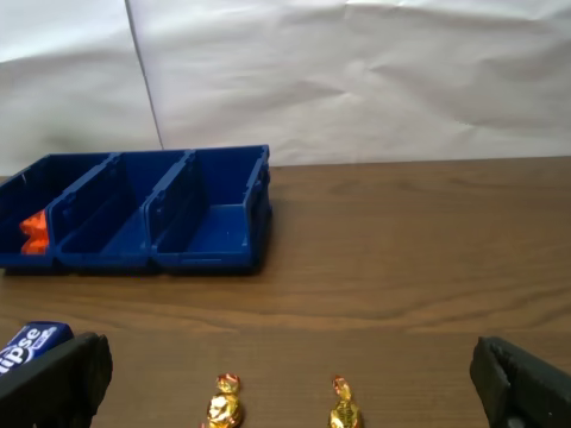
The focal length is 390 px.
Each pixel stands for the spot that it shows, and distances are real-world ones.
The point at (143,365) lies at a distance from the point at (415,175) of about 415 millimetres.
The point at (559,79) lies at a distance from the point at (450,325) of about 405 millimetres.
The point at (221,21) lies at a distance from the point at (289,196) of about 244 millimetres.
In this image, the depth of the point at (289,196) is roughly 518 millimetres.
